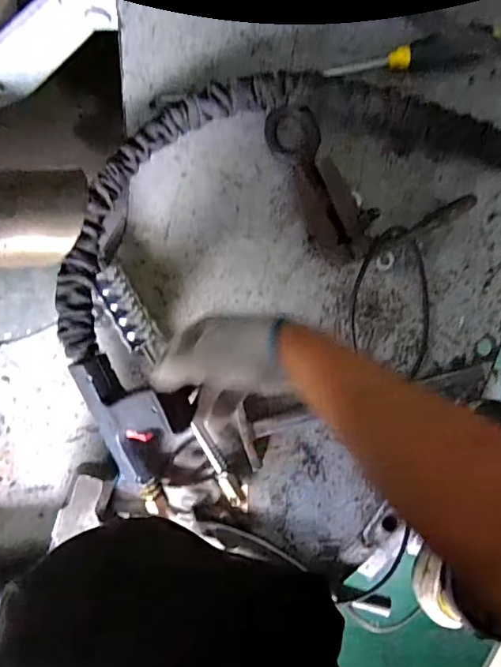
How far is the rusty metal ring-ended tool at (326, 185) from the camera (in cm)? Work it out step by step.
Opposite edges: (267, 113), (362, 256)
True span across the view ≈ 20.3 cm
Apparent span = √((362 - 267)² + (256 - 113)²) = 172 px
Focal length ≈ 490 px
Depth = focal length · true span / apparent span = 490 · 20.3 / 172 = 57.8 cm
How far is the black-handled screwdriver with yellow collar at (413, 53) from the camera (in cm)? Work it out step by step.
Opposite edges: (329, 68), (480, 62)
True span across the view ≈ 17.8 cm
Apparent span = √((480 - 329)² + (68 - 62)²) = 151 px
Depth = focal length · true span / apparent span = 490 · 17.8 / 151 = 57.8 cm
